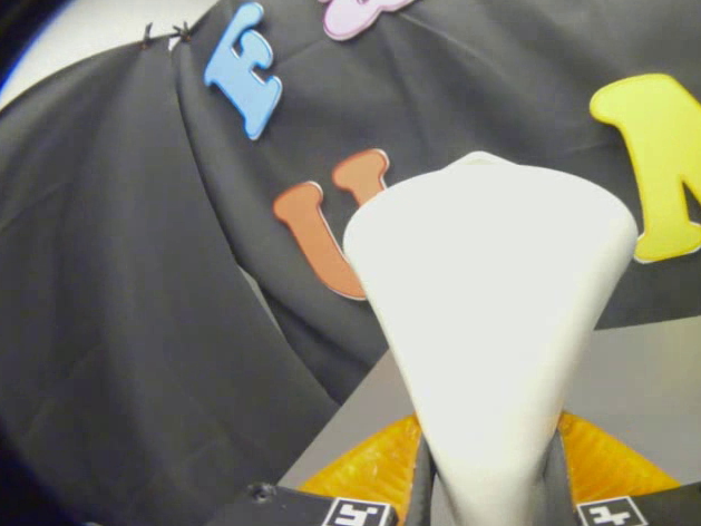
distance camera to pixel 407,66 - 48.6 cm
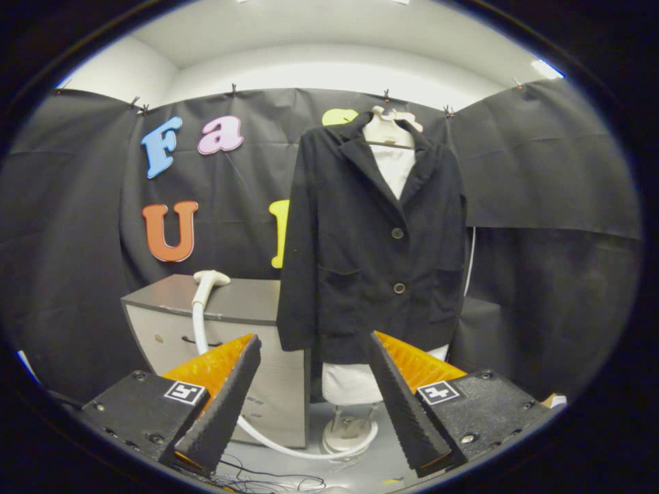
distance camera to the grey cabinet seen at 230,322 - 43.5 cm
